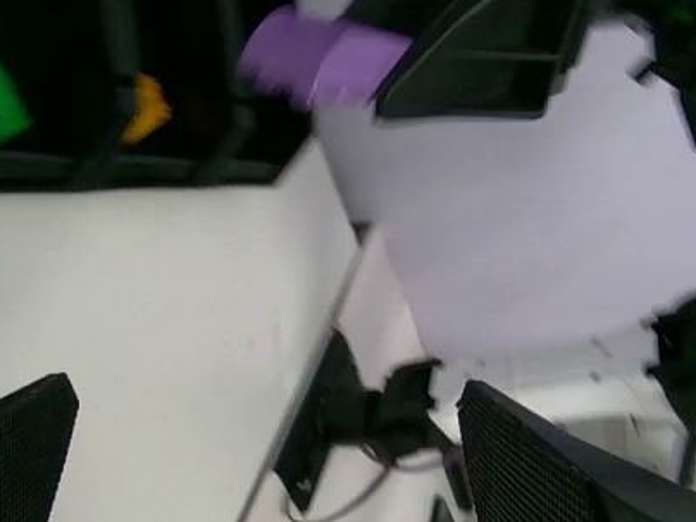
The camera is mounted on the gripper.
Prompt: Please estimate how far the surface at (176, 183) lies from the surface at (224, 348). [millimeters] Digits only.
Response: 158

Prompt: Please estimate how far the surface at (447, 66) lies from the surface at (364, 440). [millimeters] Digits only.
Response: 479

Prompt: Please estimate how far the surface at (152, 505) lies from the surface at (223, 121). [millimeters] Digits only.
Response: 284

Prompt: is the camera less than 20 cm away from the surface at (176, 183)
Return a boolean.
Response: false

